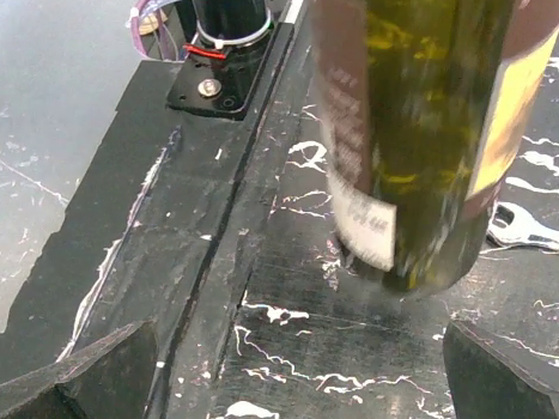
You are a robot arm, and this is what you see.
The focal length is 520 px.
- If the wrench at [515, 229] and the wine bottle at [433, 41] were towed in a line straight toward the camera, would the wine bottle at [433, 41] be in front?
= yes
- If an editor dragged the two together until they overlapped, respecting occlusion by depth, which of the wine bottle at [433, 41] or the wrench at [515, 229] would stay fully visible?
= the wine bottle
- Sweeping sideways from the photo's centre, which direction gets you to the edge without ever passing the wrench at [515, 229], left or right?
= left
